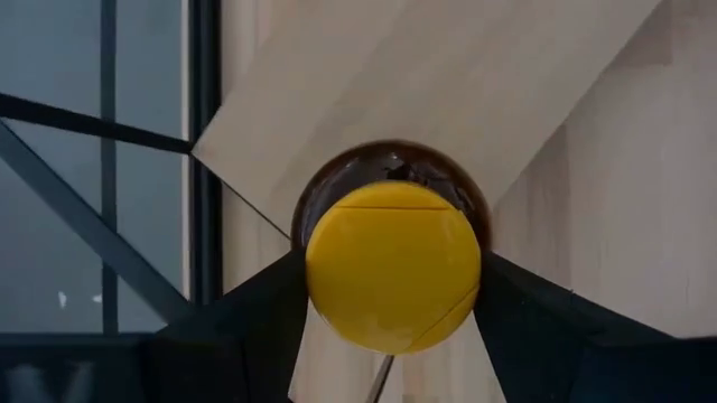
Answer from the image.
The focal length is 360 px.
* **the yellow cap aperture needed:** 2 inches.
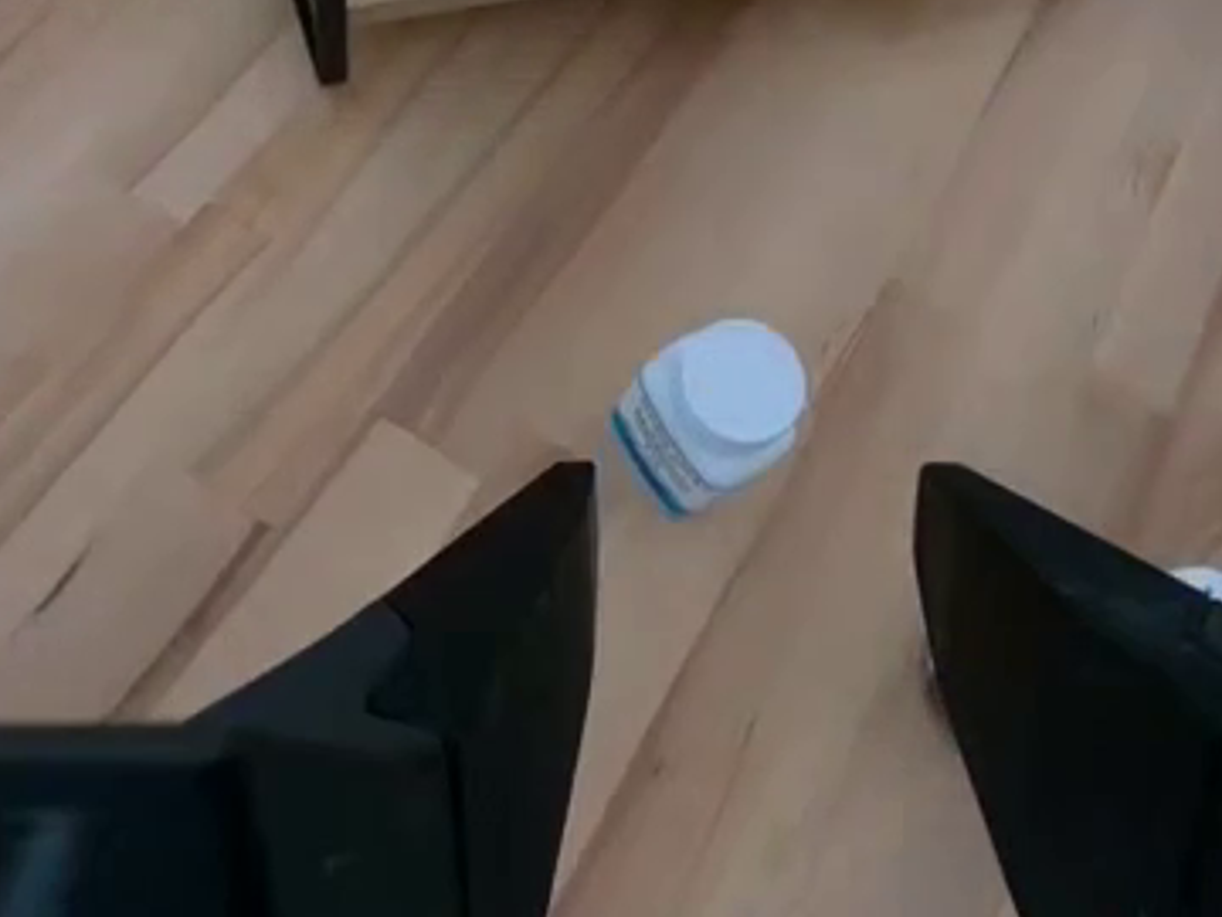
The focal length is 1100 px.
* **the bottle at pixel 707,416 aperture needed:** 2 inches.
